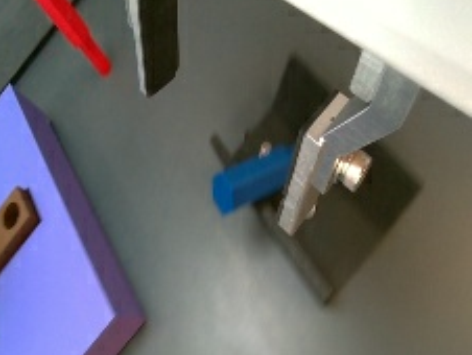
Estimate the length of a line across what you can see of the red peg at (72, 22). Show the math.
Physical size ≈ 2.0 cm
Opposite edges: (63, 30), (81, 16)
Apparent size = √((81 - 63)² + (30 - 16)²) = 23 px
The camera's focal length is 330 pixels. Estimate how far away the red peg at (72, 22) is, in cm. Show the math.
Depth = focal length · physical size / apparent size = 330 · 2.0 / 23 = 28.7 cm
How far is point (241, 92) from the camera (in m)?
0.309
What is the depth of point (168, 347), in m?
0.279
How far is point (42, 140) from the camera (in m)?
0.326
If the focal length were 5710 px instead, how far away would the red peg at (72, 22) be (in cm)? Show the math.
Depth = focal length · physical size / apparent size = 5710 · 2.0 / 23 = 496.5 cm
